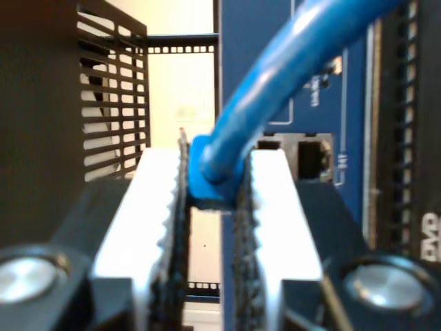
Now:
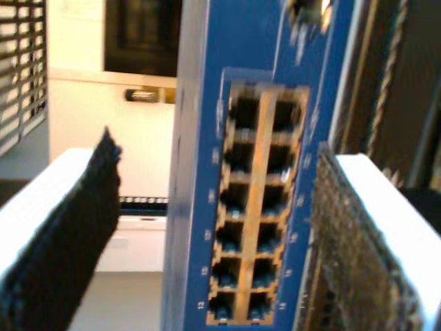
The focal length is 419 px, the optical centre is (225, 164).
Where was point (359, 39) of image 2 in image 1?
[373, 76]
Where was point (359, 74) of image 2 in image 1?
[376, 110]
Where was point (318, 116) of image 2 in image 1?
[346, 160]
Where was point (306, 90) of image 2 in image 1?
[328, 134]
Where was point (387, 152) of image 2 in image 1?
[425, 191]
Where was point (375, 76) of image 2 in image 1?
[394, 110]
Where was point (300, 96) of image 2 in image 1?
[323, 140]
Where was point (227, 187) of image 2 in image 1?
moved
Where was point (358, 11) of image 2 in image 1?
[370, 49]
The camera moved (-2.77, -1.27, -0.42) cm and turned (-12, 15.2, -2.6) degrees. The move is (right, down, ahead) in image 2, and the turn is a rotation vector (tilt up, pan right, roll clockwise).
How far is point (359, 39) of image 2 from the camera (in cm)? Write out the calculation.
Same point in image 1: (373, 76)
Lens distortion: small
Corrected for the turn = (373, 76) rotated by (12, -15.2, 2.6) degrees = (267, -9)
Parallax in x = 267 − 359 = -92 px
Pixels from centre = 267 − 225 = 42 px
Depth = (focal length × move right − pixels from centre × move ahead) ÷ parallax = (419 × (-2.77) − 42 × (-0.42)) ÷ (-92) = (-1160.63 − (-17.64)) ÷ (-92) = -1142.99 ÷ (-92) = 12.4 cm
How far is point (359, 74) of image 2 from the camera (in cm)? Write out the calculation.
Same point in image 1: (376, 110)
Lens distortion: small
Corrected for the turn = (376, 110) rotated by (12, -15.2, 2.6) degrees = (267, 27)
Parallax in x = 267 − 359 = -92 px
Pixels from centre = 267 − 225 = 42 px
Depth = (focal length × move right − pixels from centre × move ahead) ÷ parallax = (419 × (-2.77) − 42 × (-0.42)) ÷ (-92) = (-1160.63 − (-17.64)) ÷ (-92) = -1142.99 ÷ (-92) = 12.4 cm
